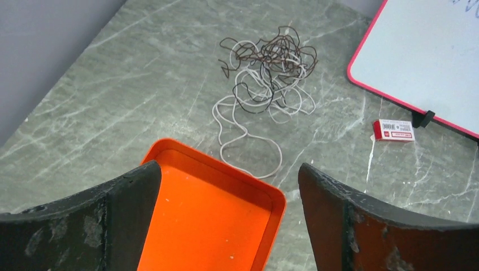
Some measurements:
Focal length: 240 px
What's your best estimate of how long the small red-and-white box is (metres)? Round it.

0.07 metres

Can you tell how far the board is from the camera (metres)? Round it.

0.42 metres

how far away is the orange tray from the camera in this shot
(Unit: metres) Round it.

0.34 metres

